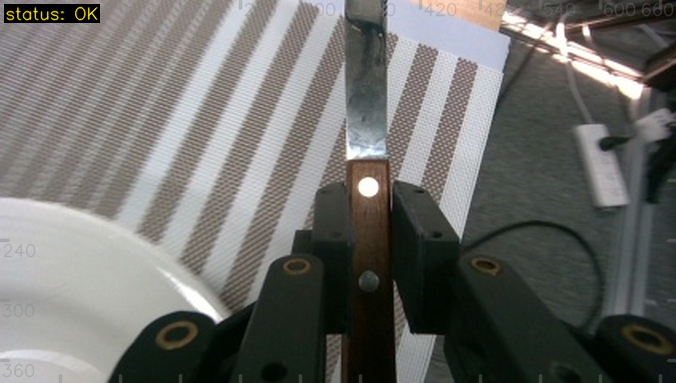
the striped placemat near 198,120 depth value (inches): 7
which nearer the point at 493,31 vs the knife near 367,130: knife near 367,130
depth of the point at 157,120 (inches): 6
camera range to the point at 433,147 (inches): 7
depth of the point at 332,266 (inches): 3
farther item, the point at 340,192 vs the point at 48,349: point at 48,349
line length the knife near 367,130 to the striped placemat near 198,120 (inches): 4
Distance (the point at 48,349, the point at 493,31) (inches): 10
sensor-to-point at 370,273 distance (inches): 4
